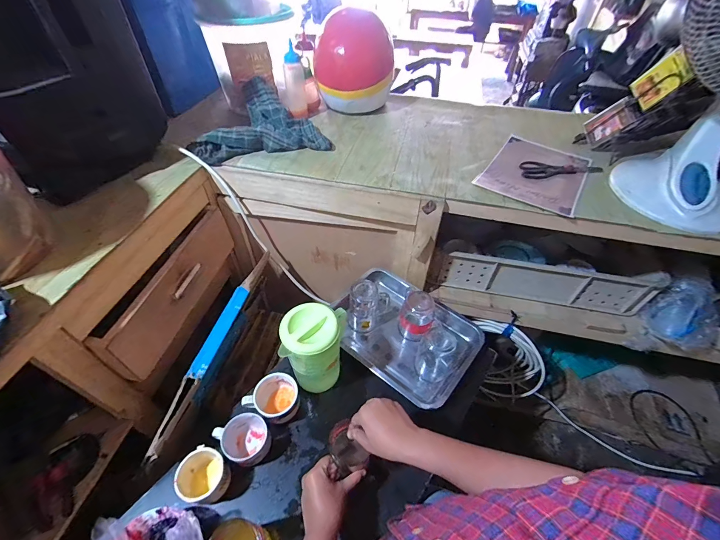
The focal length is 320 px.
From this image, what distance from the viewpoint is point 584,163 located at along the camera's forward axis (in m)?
0.839

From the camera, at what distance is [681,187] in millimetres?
673

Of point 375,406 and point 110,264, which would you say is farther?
point 110,264

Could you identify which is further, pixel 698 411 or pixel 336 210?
pixel 698 411

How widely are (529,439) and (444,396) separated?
1.053 metres

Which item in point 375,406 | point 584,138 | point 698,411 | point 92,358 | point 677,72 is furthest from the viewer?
point 698,411

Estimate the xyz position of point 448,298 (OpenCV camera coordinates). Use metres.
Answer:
(0.260, 0.083, 0.958)

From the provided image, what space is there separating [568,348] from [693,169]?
941 mm

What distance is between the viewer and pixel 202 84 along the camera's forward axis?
3.543 ft

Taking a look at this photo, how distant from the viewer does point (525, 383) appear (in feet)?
3.705

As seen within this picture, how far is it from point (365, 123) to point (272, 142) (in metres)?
0.294

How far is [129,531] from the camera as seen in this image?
51.3cm

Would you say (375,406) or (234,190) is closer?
(375,406)

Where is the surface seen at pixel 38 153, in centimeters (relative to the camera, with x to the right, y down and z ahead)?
(-59.4, -21.5, 59.7)

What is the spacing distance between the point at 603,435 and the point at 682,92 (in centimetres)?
124.8

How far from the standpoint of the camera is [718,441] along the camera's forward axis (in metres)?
1.230

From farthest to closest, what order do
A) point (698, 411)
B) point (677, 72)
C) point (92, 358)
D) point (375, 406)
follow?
point (698, 411), point (677, 72), point (92, 358), point (375, 406)

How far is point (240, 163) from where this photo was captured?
78.2cm

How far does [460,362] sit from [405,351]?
0.134 meters

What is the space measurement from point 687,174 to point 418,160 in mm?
562

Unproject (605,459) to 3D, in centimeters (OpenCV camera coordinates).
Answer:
(98.0, 75.8, 129.4)

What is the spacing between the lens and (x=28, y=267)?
550mm

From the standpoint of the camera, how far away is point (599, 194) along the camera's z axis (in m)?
0.750
